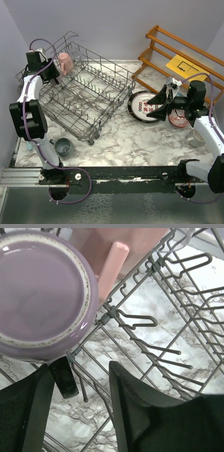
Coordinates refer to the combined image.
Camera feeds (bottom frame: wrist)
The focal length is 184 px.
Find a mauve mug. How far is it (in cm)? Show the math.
Position in the image: (28, 293)
Edge pixels: (4, 355), (76, 249)
Span in the image = √((76 − 4)² + (355 − 249)²) = 128 px
Real span ≈ 7.7 cm
Depth = focal length × real span / span in the image = 184 × 7.7 / 128 = 11.1 cm
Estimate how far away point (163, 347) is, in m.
0.333
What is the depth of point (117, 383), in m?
0.103
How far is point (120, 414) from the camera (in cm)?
9.7
